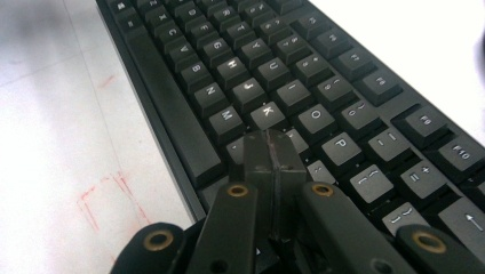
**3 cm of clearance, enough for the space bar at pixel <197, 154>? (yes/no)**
Yes.

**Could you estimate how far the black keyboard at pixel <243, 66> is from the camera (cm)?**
14.1

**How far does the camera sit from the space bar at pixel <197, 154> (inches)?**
4.8

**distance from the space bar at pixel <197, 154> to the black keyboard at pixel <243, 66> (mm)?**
57

